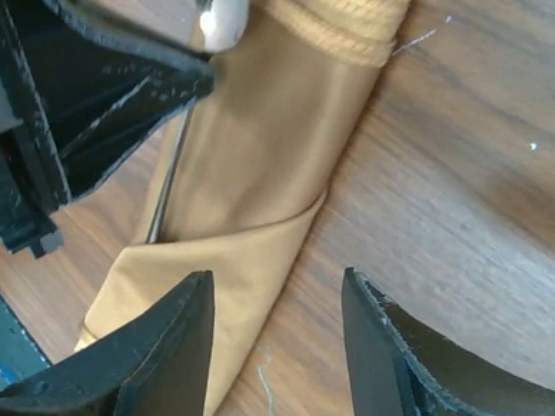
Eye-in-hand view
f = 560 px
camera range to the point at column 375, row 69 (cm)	20.6
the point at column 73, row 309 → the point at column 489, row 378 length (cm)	36.5
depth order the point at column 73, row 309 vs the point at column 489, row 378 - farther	point at column 73, row 309
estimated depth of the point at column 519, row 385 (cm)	7.4
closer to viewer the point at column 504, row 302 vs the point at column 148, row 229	point at column 504, row 302
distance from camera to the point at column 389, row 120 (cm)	21.6
